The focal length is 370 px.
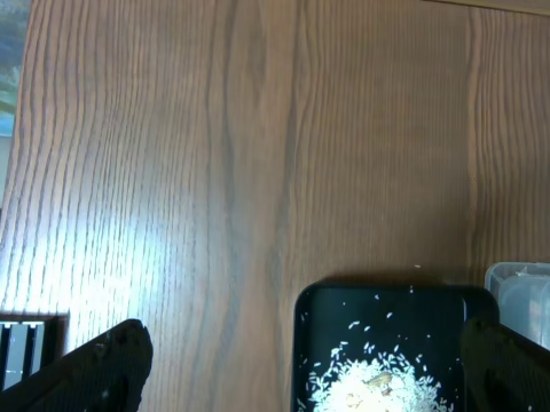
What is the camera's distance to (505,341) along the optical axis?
0.238 ft

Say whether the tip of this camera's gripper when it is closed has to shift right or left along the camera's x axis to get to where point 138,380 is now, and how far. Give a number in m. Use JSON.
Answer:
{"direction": "left", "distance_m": 0.041}

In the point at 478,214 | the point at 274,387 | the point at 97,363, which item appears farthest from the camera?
the point at 478,214

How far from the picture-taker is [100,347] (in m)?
0.080

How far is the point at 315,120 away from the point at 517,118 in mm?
226

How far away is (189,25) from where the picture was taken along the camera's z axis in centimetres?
38.8

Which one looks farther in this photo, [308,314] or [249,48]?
[249,48]

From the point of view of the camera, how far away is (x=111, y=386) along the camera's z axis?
84 mm

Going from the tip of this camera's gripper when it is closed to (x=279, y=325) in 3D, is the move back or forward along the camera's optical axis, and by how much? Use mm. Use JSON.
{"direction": "forward", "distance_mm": 260}

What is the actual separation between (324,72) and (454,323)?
289mm

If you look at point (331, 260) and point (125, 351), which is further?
point (331, 260)

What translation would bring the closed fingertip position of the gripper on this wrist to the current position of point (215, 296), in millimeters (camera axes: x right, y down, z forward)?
(-61, 52, 261)

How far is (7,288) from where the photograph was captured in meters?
0.351

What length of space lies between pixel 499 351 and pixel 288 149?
316mm

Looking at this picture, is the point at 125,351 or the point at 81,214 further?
the point at 81,214

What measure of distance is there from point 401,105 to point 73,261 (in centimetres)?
35.8

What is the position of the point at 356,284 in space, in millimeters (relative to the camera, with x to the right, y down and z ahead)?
(81, 77, 360)

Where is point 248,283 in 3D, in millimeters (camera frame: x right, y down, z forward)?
(-25, 74, 359)

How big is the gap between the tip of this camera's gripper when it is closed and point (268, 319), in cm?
27.1

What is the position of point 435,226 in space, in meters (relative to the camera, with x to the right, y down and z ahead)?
(0.166, 0.021, 0.372)

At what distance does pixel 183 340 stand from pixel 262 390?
8.7 cm

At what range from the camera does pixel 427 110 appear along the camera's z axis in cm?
38.7

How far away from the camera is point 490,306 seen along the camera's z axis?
1.078ft

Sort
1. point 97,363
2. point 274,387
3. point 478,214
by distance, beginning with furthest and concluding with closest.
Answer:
point 478,214, point 274,387, point 97,363

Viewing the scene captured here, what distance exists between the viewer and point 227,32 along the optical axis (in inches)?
15.30

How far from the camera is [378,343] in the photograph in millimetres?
353

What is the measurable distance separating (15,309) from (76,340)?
61 millimetres
